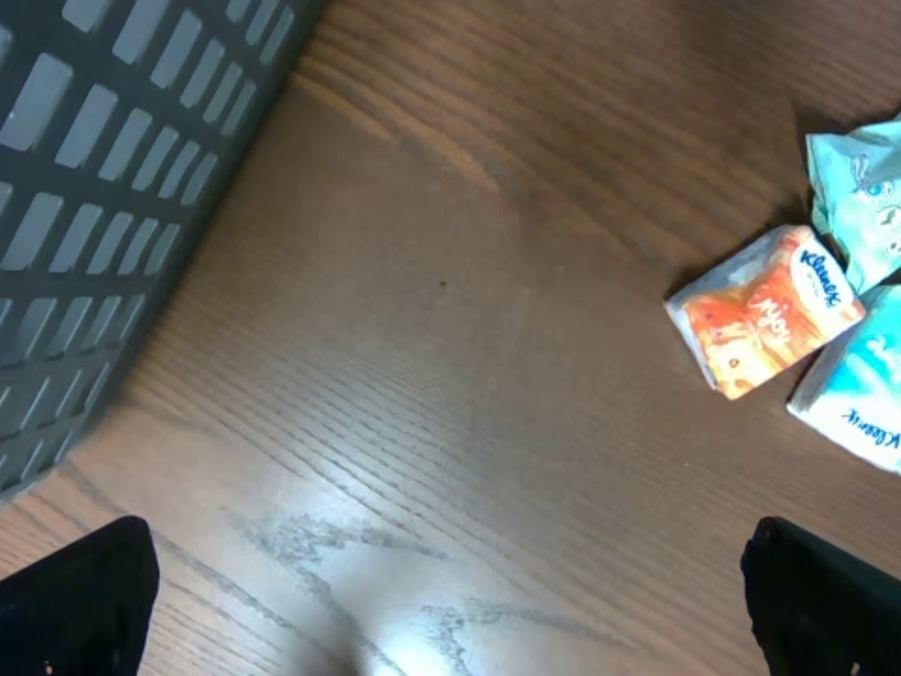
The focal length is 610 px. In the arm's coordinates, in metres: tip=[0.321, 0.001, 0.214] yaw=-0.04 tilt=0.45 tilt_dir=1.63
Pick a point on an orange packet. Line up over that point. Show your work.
Orange packet: at (766, 308)
Going straight down, the gripper lands at: (461, 403)
Error right in the picture ≈ 0.137 m
Error up in the picture ≈ 0.049 m
Picture right, in the arm's axes = (cos(yaw), sin(yaw)) = (cos(-0.04), sin(-0.04)) = (0.999, -0.040)
Picture up, in the arm's axes = (-sin(yaw), cos(yaw)) = (0.040, 0.999)
Move = error right · picture right + error up · picture up = 0.137 · (0.999, -0.040) + 0.049 · (0.040, 0.999) = (0.139, 0.043) m
Goal = tip + move = (0.321, 0.001) + (0.139, 0.043) = (0.460, 0.044) m
Distance to move = √(0.139² + 0.043²) = 0.145 m
Already lined up (within 0.02 m)? 0.145 ≥ 0.02, so no
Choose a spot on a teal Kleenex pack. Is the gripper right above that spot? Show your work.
Teal Kleenex pack: at (886, 376)
Going straight down, the gripper lands at: (461, 403)
Error right in the picture ≈ 0.192 m
Error up in the picture ≈ 0.019 m
Picture right, in the arm's axes = (cos(yaw), sin(yaw)) = (cos(-0.04), sin(-0.04)) = (0.999, -0.040)
Picture up, in the arm's axes = (-sin(yaw), cos(yaw)) = (0.040, 0.999)
Move = error right · picture right + error up · picture up = 0.192 · (0.999, -0.040) + 0.019 · (0.040, 0.999) = (0.193, 0.011) m
Goal = tip + move = (0.321, 0.001) + (0.193, 0.011) = (0.514, 0.012) m
Distance to move = √(0.193² + 0.011²) = 0.193 m
Lined up (within 0.02 m)? 0.193 ≥ 0.02, so no
